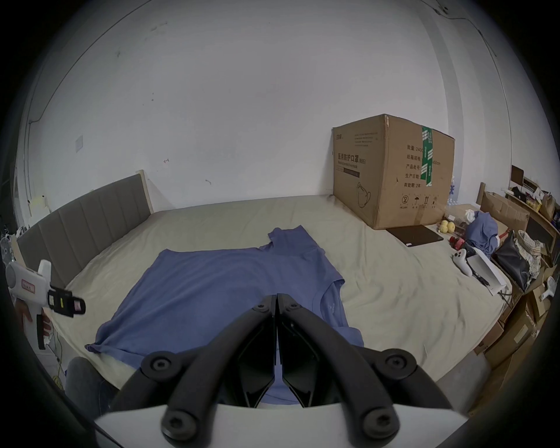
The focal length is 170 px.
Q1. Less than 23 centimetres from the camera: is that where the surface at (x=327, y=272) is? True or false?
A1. false

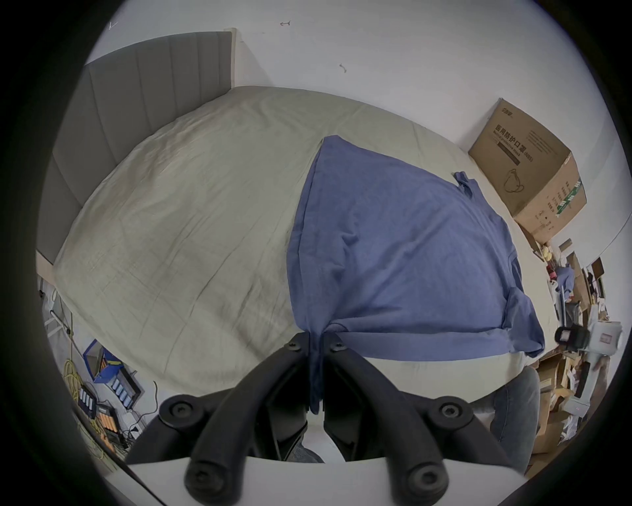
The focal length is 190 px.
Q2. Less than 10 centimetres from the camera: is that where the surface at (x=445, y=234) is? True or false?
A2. false

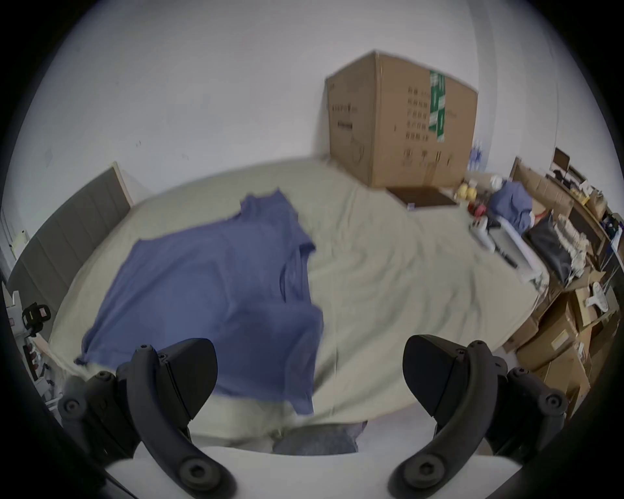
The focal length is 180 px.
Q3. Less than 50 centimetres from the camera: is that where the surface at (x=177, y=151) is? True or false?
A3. false

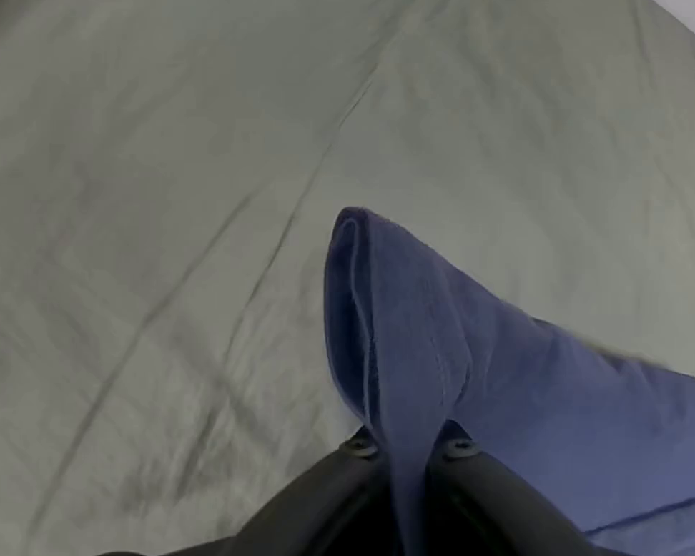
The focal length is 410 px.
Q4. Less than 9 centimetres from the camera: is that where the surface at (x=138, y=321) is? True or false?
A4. false

